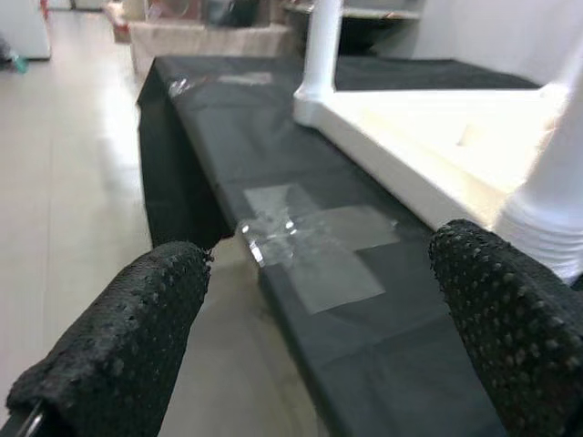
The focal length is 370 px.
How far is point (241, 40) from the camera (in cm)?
126.3
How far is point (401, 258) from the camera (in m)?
0.265
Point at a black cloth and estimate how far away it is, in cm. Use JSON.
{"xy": [385, 368], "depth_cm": 18.6}
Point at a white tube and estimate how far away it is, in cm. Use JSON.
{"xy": [316, 86], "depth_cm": 45.8}
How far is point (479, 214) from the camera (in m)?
0.271
